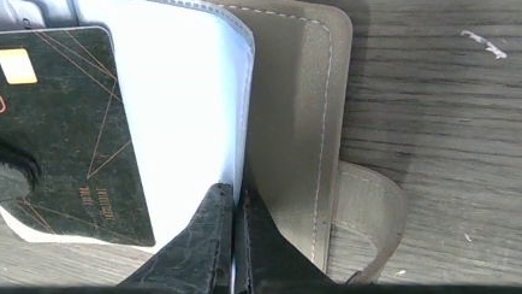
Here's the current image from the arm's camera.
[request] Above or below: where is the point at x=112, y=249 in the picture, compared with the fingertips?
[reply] below
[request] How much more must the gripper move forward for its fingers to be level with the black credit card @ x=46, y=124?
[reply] 2.2 centimeters
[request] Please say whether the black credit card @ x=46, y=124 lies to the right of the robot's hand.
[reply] nope
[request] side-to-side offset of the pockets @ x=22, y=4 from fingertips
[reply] left: 5.9 centimeters
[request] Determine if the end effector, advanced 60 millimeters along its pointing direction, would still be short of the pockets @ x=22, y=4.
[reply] nope
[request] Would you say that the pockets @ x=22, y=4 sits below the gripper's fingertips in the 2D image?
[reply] nope
